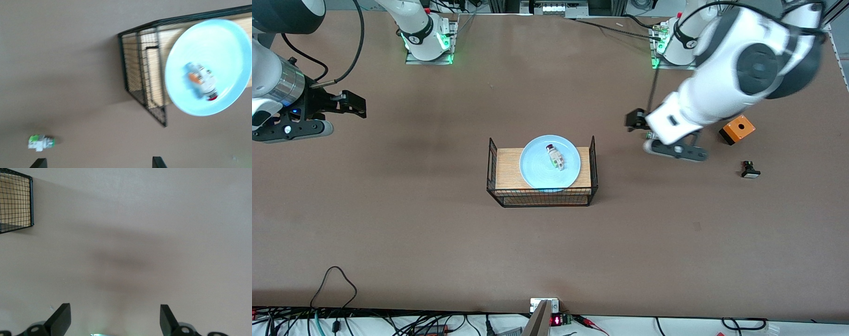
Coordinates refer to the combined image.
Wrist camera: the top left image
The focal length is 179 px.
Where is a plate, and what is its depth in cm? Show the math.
Pixel: (230, 46)
Endpoints: (173, 103), (245, 31)
Size in pixels = √((245 - 173)² + (103 - 31)²) = 102 px
Actual size ≈ 18.8 cm
Depth = focal length · actual size / size in pixels = 179 · 18.8 / 102 = 33.0 cm
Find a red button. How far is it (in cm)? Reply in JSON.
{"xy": [212, 98], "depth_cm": 33.9}
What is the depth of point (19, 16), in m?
0.415
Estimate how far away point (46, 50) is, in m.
0.445
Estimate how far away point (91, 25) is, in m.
0.447
